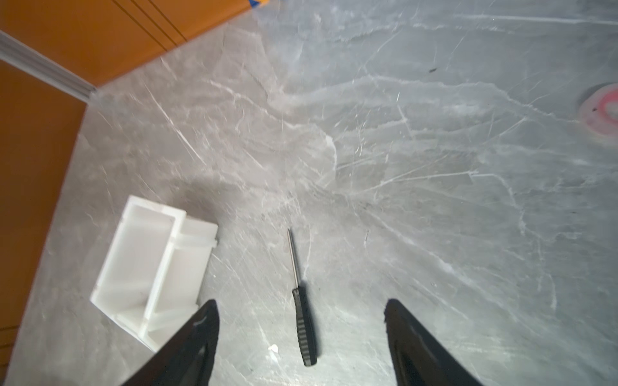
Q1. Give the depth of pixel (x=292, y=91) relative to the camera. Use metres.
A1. 0.36 metres.

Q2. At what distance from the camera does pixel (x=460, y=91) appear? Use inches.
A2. 10 inches.

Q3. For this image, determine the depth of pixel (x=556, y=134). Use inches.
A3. 8 inches.

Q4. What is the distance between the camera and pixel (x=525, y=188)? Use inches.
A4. 8 inches.

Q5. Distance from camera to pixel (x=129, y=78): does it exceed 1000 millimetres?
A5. No.

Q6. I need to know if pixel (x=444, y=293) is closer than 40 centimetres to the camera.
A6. Yes.

